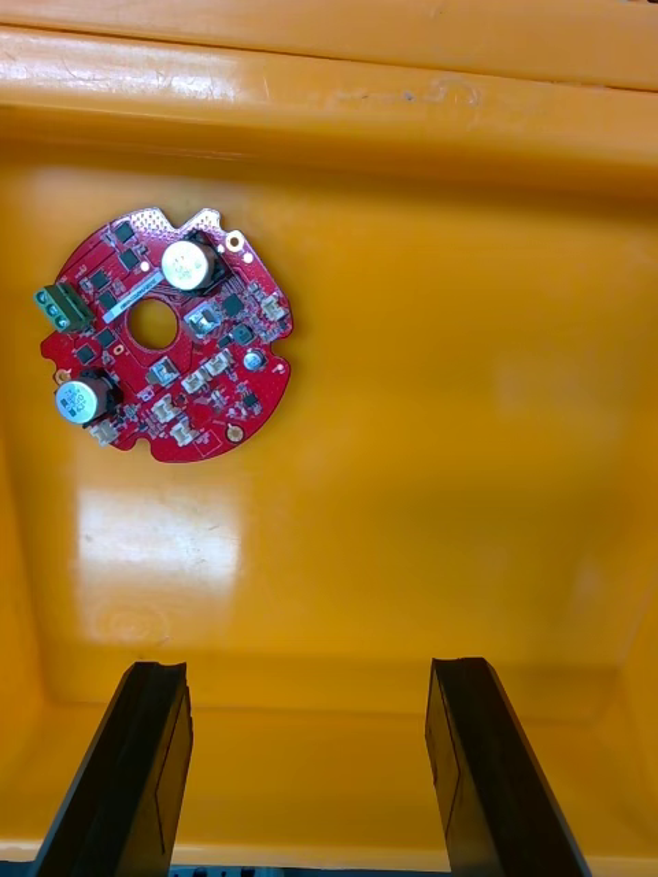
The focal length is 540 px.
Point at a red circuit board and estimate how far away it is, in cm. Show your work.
Position in the image: (229, 409)
Edge pixels: (98, 230), (240, 443)
Size in pixels = √((240 − 98)² + (443 − 230)²) = 256 px
Physical size ≈ 9.2 cm
Distance = focal length × physical size ÷ size in pixels = 540 × 9.2 ÷ 256 = 19.4 cm
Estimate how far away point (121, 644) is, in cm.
27.0
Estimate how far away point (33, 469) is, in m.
0.23
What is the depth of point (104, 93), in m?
0.12
